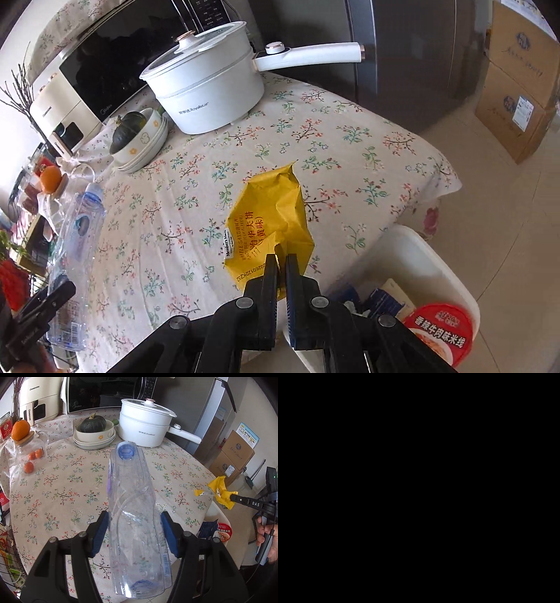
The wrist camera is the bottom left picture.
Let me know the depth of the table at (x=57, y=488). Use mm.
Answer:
Depth: 243 millimeters.
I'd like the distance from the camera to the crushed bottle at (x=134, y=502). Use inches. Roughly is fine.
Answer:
Looks like 5 inches.
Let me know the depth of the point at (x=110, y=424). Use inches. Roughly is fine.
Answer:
14 inches, roughly.
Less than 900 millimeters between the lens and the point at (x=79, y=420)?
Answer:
Yes.
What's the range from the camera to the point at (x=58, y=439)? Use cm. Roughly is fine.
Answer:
It's 39 centimeters away.
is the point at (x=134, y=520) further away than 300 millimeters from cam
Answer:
No.
